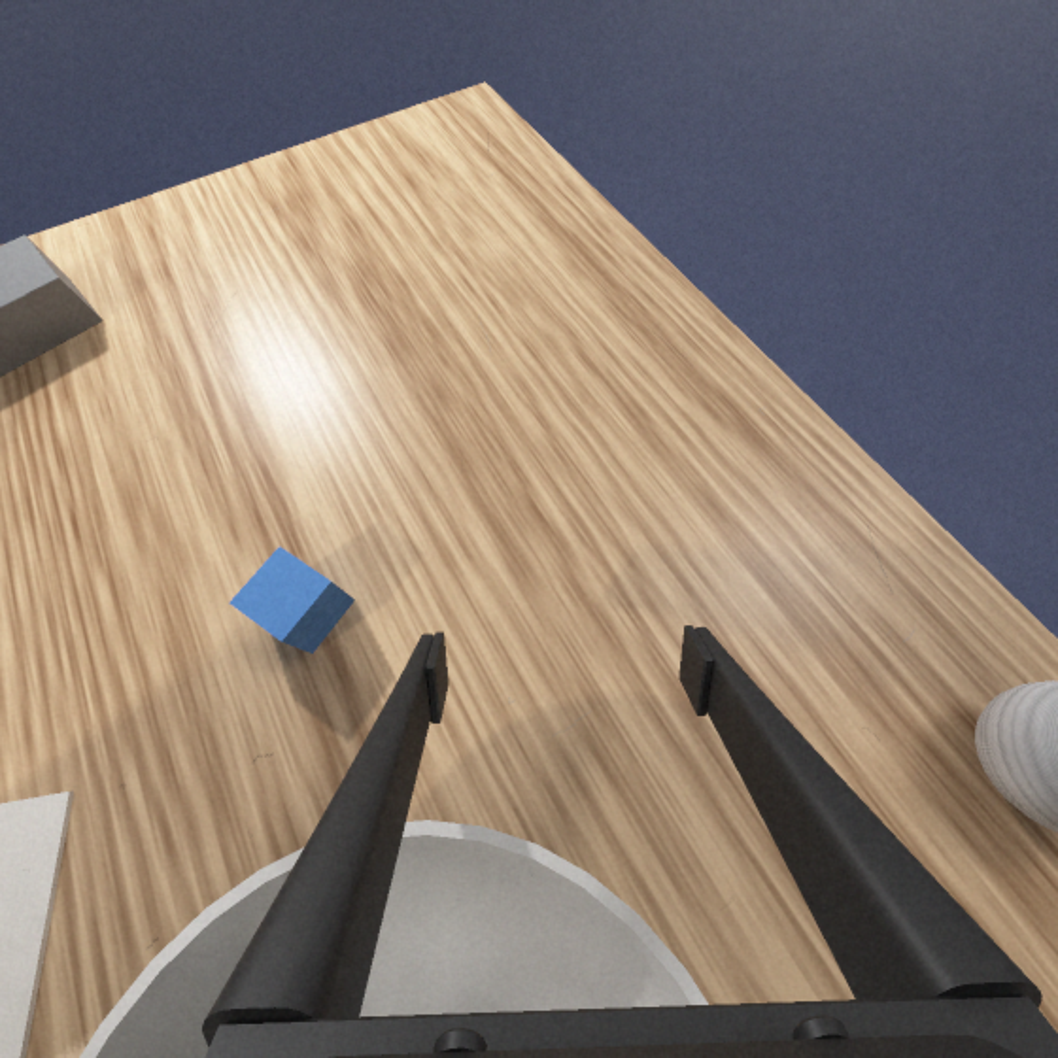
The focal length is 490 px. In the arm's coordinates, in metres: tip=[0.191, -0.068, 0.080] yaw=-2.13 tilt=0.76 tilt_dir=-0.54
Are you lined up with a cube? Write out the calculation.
Cube: pixel (291, 601)
Where the gripper would land if lowered vertically: (556, 676)
Error right in the picture ≈ -0.086 m
Error up in the picture ≈ 0.023 m
Picture right, in the arm's axes = (cos(yaw), sin(yaw)) = (cos(-2.13), sin(-2.13)) = (-0.531, -0.848)
Picture up, in the arm's axes = (-sin(yaw), cos(yaw)) = (0.848, -0.531)
Move = error right * picture right + error up * picture up = -0.086 * (-0.531, -0.848) + 0.023 * (0.848, -0.531) = (0.065, 0.061) m
Target = tip + move = (0.191, -0.068) + (0.065, 0.061) = (0.256, -0.007) m
Length of the move = sqrt(0.065^2 + 0.061^2) = 0.089 m
Lined up (within 0.02 m)? 0.089 >= 0.02, so no
